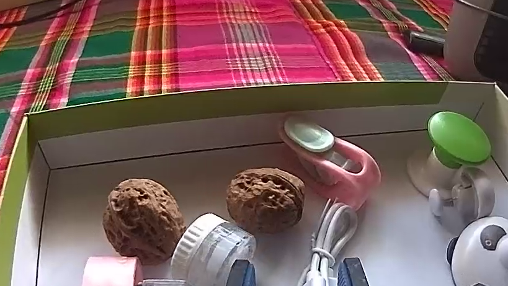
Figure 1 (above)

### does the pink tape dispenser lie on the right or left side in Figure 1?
right

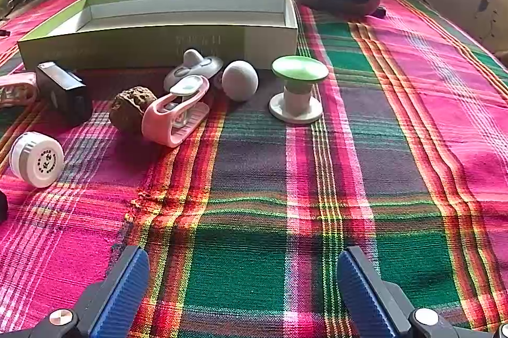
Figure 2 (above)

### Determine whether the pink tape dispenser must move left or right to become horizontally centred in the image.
right

